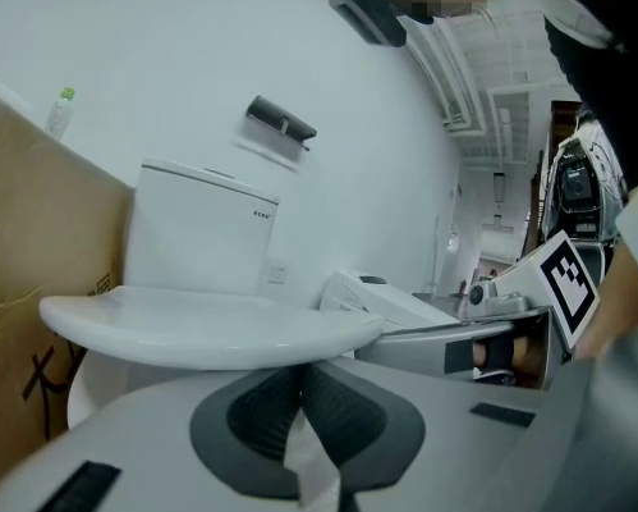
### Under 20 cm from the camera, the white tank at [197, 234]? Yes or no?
No.

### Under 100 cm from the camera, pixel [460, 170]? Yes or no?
No.

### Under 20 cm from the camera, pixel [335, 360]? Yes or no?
Yes.

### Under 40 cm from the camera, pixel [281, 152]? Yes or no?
No.

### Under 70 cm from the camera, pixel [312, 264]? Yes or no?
No.

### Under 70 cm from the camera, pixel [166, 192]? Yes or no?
Yes.

